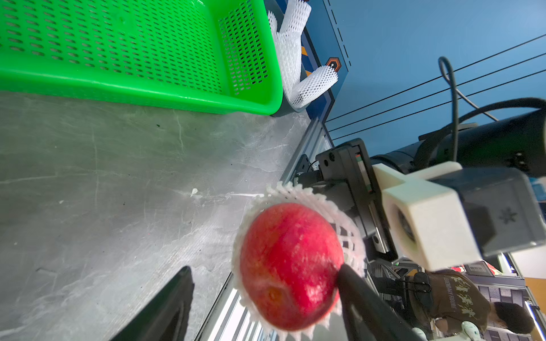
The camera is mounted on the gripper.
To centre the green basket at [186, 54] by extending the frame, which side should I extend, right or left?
Left.

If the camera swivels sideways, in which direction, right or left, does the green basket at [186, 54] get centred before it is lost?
Left.

